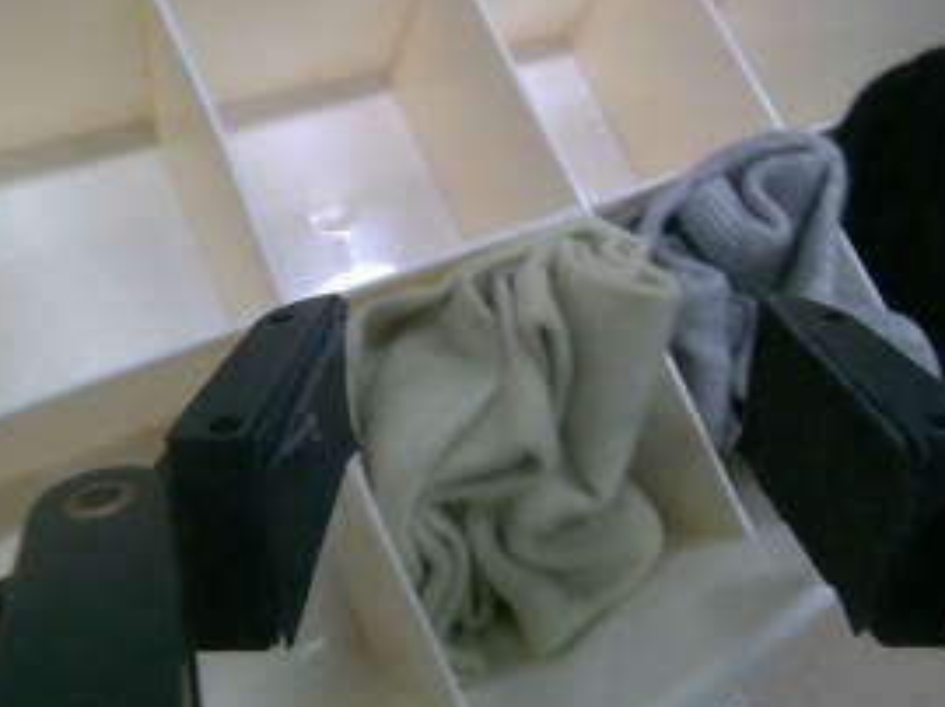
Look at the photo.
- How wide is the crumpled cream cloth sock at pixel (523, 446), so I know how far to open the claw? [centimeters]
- about 4.5 cm
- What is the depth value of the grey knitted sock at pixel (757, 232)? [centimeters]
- about 13.5 cm
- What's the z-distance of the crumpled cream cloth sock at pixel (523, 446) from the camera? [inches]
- about 4.4 in
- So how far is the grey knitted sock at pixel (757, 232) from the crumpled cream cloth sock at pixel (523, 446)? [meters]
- about 0.059 m
